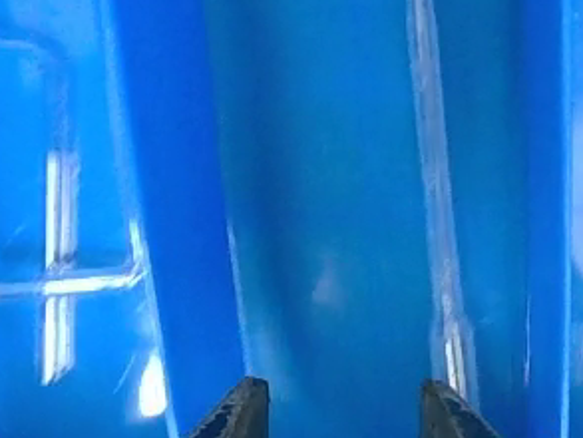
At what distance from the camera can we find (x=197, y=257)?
0.623ft

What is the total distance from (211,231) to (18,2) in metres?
0.078

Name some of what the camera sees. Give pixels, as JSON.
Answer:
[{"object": "thin clear tube", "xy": [428, 112]}]

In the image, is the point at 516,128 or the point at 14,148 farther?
the point at 14,148

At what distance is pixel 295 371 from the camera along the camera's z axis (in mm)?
222

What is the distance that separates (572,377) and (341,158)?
0.088 m

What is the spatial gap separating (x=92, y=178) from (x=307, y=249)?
0.062m

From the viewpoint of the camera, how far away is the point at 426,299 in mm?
211

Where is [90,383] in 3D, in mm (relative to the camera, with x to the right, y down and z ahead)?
(-60, 49, 234)

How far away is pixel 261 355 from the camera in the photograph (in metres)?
0.223

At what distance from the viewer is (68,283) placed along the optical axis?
8.95 inches

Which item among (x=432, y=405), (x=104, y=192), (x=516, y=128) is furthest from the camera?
(x=104, y=192)

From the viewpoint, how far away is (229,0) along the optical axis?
20.4 centimetres

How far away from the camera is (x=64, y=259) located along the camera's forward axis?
0.227 meters

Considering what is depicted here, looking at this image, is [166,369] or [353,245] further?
[353,245]

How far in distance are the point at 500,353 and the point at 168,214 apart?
0.101 m

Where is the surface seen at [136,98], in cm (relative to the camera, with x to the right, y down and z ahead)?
(-3.0, -2.3, 15.8)

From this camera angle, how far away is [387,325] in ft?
0.705
